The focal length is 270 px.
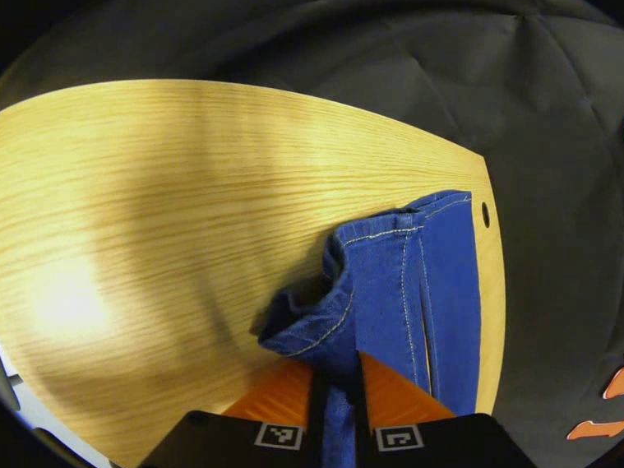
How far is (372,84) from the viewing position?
0.595 meters

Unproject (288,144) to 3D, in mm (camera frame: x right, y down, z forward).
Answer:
(-15, -63, 155)

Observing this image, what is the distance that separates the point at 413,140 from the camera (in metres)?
0.267

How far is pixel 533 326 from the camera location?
51.0 cm

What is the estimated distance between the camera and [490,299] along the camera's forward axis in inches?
17.43

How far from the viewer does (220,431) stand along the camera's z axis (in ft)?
0.175

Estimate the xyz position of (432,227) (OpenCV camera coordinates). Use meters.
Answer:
(0.122, -0.009, 0.249)

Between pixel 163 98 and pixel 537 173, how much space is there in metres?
0.699

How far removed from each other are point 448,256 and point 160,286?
28.1 cm

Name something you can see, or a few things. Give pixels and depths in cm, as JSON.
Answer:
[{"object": "blue denim jeans", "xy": [418, 289], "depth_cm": 21.2}]

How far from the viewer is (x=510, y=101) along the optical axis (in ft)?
1.367

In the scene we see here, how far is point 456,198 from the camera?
11.98 inches

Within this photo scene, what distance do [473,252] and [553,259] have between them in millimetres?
387

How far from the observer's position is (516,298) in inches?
21.92

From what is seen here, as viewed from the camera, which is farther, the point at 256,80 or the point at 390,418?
the point at 256,80

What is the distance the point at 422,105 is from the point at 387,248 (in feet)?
2.003

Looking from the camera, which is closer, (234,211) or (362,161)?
(234,211)

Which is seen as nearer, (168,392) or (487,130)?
(168,392)
